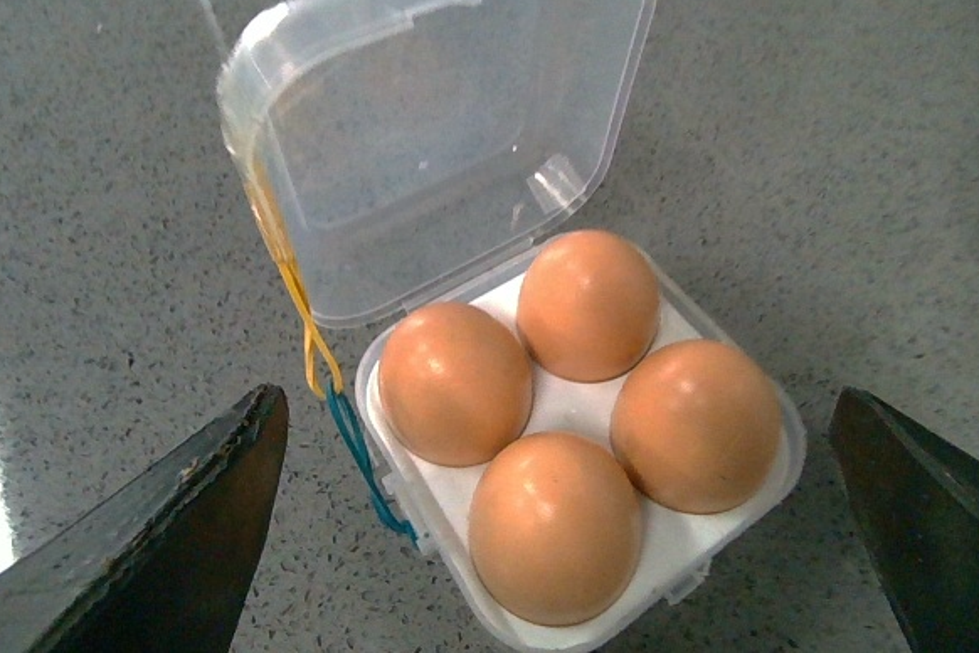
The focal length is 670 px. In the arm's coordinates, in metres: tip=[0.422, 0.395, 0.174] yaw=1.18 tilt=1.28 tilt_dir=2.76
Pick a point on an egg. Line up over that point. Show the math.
Egg: pixel (554, 536)
Where the gripper would land: (539, 529)
Error right in the picture ≈ 0.004 m
Error up in the picture ≈ -0.001 m
Picture right, in the arm's axes = (cos(yaw), sin(yaw)) = (cos(1.18), sin(1.18)) = (0.381, 0.925)
Picture up, in the arm's axes = (-sin(yaw), cos(yaw)) = (-0.925, 0.381)
Move = error right × picture right + error up × picture up = 0.004 × (0.381, 0.925) + (-0.001) × (-0.925, 0.381) = (0.002, 0.003) m
New position = tip + move = (0.422, 0.395) + (0.002, 0.003) = (0.424, 0.398) m
Distance to move = √(0.002² + 0.003²) = 0.004 m
Already lined up (within 0.02 m)? 0.004 < 0.02, so yes
